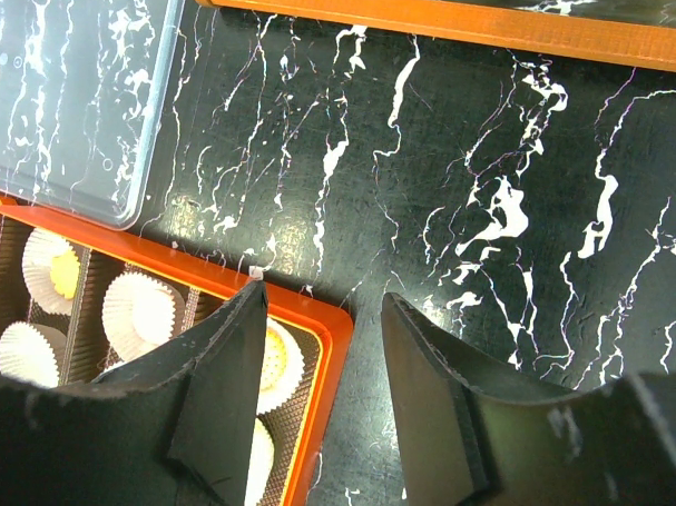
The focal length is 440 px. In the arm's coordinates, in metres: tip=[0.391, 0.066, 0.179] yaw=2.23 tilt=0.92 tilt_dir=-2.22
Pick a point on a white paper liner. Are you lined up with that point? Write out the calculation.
White paper liner: pixel (133, 291)
Spot straight below the gripper: (397, 273)
Error right in the image ≈ -0.202 m
Error up in the image ≈ -0.016 m
Image right, in the arm's axes = (cos(yaw), sin(yaw)) = (cos(2.23), sin(2.23)) = (-0.612, 0.790)
Image up, in the arm's axes = (-sin(yaw), cos(yaw)) = (-0.790, -0.612)
Move = error right × image right + error up × image up = -0.202 × (-0.612, 0.790) + (-0.016) × (-0.790, -0.612) = (0.136, -0.150) m
New position = tip + move = (0.391, 0.066) + (0.136, -0.150) = (0.527, -0.084) m
Length of the move = √(0.136² + (-0.150)²) = 0.202 m
Lined up (within 0.02 m)? 0.202 ≥ 0.02, so no
